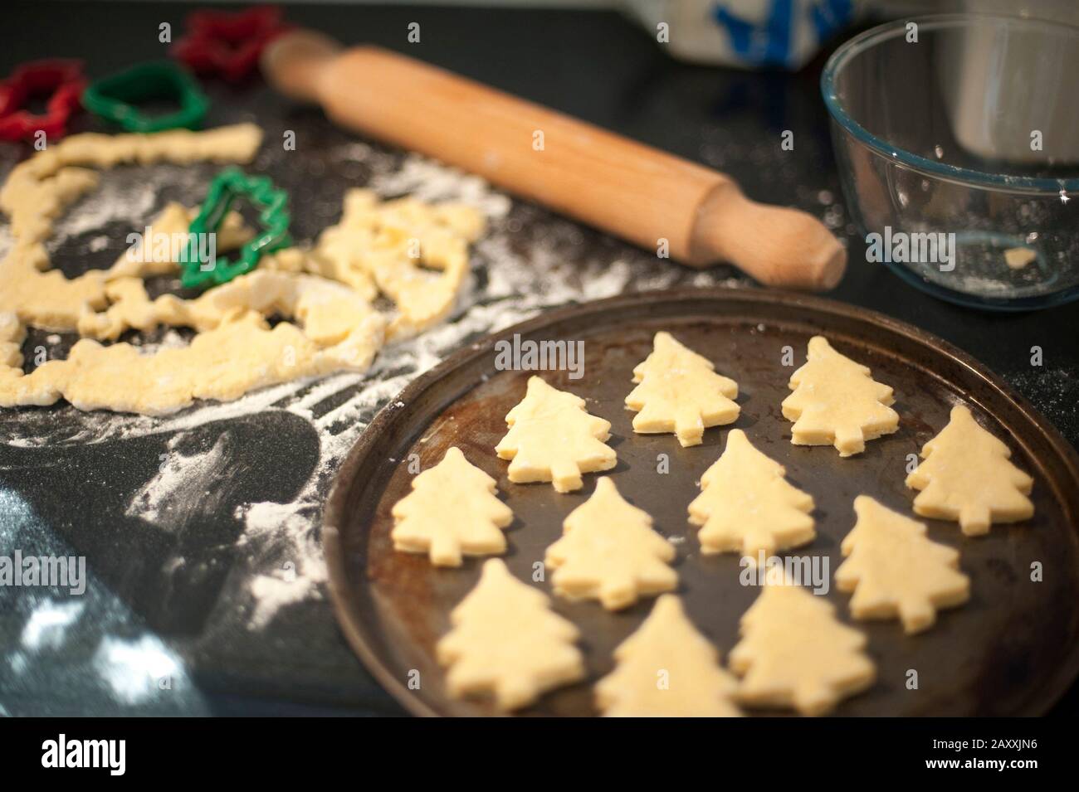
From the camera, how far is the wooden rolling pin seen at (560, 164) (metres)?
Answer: It's about 0.880 metres away.
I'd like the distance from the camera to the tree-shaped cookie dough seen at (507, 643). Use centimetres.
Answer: The depth is 64.7 centimetres.
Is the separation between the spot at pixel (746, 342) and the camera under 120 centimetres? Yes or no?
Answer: Yes.
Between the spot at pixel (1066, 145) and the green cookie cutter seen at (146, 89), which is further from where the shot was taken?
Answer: The green cookie cutter seen at (146, 89) is further.
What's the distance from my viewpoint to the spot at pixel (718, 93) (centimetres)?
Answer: 100.8 centimetres from the camera.
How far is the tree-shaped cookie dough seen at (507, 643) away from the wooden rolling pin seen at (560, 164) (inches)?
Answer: Roughly 12.8 inches.
